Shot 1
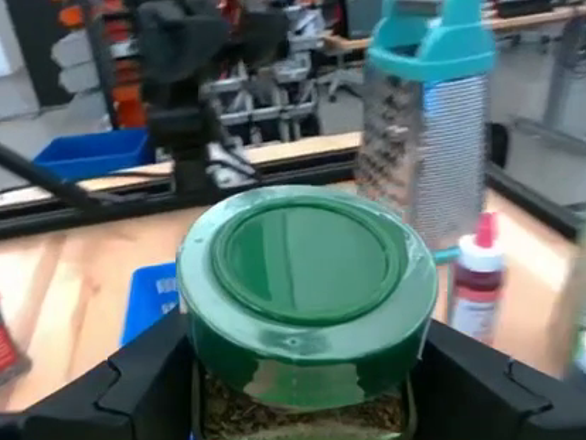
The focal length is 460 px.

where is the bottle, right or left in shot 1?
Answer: right
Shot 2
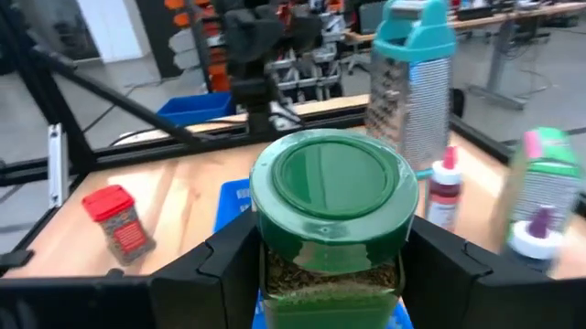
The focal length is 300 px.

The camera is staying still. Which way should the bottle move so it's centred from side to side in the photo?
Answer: left
